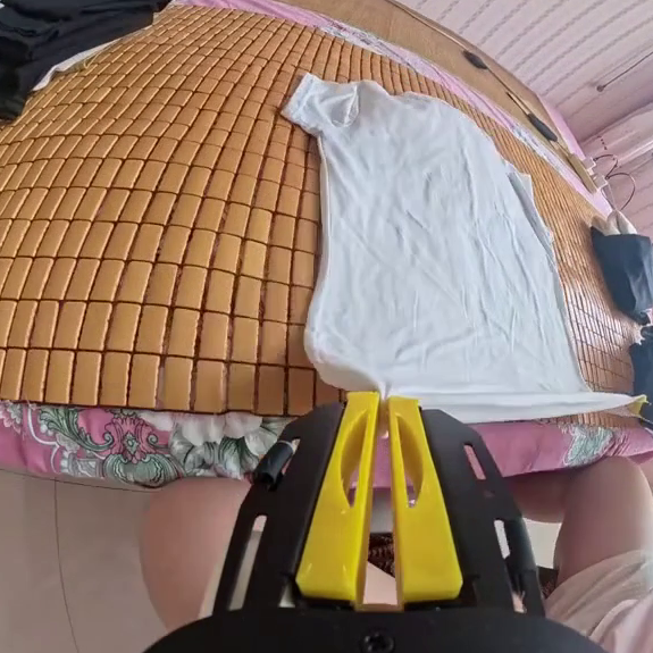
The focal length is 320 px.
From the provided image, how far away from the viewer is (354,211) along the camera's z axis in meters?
0.378

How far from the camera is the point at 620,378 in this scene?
1.794 ft

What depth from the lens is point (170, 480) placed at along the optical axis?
24.4 centimetres

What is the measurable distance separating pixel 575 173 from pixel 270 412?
1529 mm

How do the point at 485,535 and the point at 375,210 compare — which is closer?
the point at 485,535

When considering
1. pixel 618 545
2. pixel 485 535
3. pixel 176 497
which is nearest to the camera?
pixel 485 535

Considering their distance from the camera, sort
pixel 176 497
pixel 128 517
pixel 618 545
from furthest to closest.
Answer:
pixel 128 517 → pixel 618 545 → pixel 176 497

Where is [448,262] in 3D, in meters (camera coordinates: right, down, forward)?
(0.155, -0.087, 0.398)

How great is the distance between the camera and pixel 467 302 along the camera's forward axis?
0.383 metres

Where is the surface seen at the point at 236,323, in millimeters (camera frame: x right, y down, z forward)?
(-79, -5, 283)

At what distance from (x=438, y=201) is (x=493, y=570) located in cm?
48.0

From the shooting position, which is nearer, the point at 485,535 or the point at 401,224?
the point at 485,535

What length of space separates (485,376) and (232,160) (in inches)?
15.50

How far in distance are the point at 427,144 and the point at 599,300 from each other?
1.936 feet

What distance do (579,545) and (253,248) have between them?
26.08 inches

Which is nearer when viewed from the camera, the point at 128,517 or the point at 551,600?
the point at 551,600

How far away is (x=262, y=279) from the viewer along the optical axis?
31.3cm

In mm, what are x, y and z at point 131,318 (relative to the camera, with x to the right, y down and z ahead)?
(-166, -13, 251)

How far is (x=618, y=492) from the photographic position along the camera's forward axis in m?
0.374

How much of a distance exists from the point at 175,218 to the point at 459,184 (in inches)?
16.64

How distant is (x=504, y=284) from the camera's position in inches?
16.91

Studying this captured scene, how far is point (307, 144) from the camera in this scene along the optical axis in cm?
41.6

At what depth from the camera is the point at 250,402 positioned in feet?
0.848
